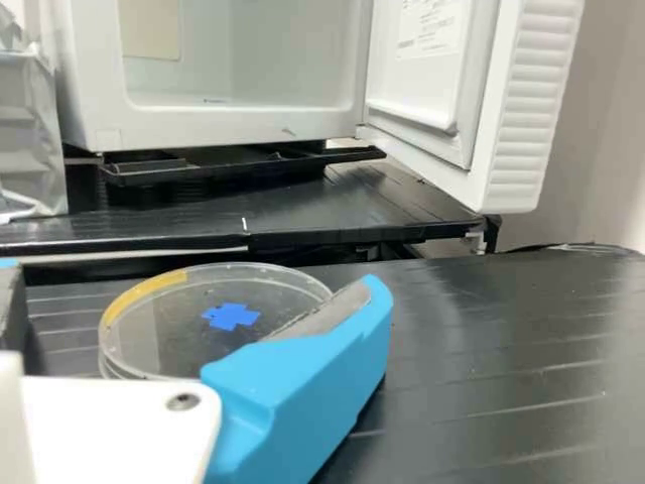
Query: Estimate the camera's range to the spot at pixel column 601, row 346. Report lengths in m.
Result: 0.176
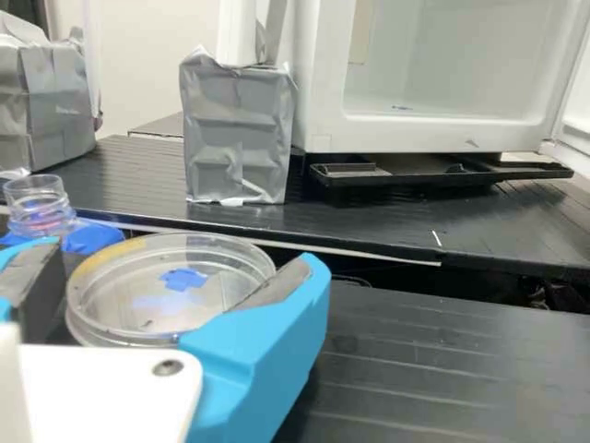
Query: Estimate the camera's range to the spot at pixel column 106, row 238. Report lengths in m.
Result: 0.292
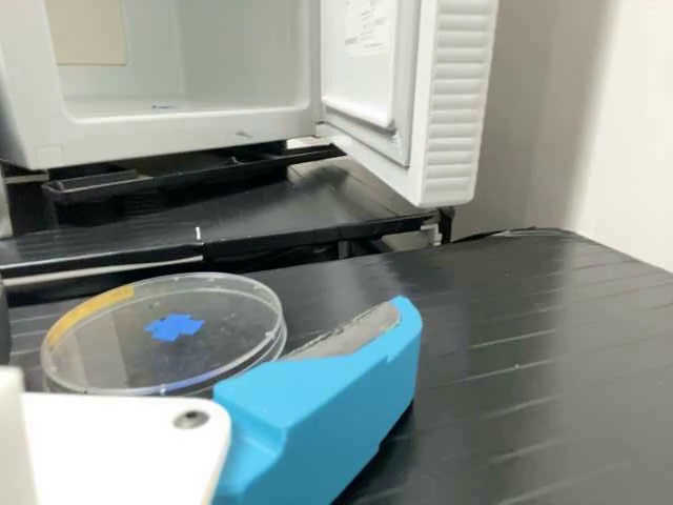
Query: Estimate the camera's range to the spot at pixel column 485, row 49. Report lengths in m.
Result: 0.232
